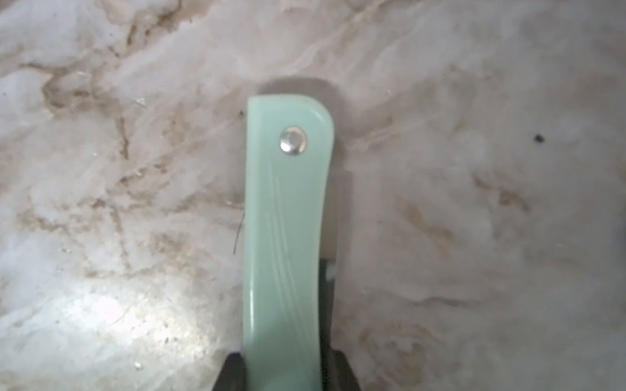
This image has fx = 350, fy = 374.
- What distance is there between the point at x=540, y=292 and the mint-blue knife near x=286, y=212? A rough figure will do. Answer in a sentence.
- The distance is about 0.07 m.
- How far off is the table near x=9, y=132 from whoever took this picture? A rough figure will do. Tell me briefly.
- Close to 0.09 m.
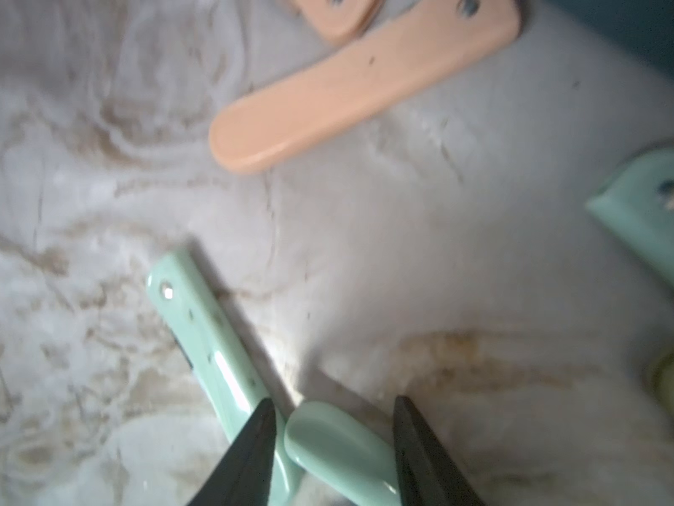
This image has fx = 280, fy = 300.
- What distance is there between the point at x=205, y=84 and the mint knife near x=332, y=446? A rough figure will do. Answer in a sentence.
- The distance is about 0.13 m.
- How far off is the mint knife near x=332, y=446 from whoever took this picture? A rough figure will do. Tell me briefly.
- Close to 0.10 m.
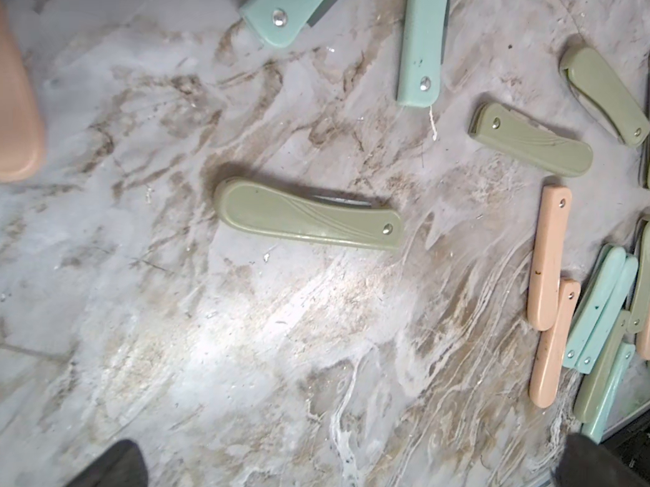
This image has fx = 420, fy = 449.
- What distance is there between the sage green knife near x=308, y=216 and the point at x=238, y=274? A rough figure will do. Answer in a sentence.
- The distance is about 0.04 m.
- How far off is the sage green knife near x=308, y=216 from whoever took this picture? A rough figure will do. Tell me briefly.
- Close to 0.20 m.
